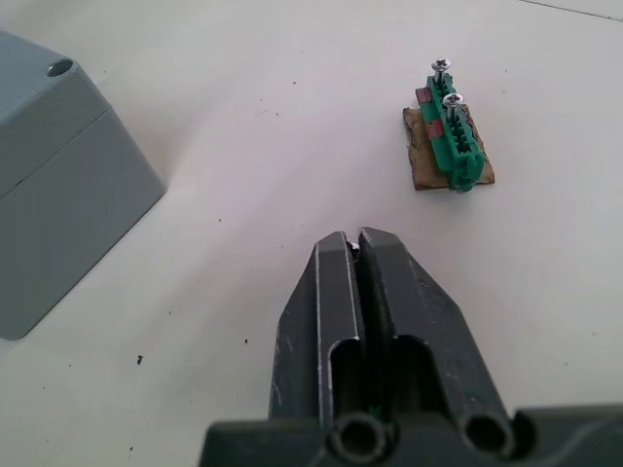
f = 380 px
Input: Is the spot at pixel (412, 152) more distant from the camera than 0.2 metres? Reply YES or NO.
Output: NO
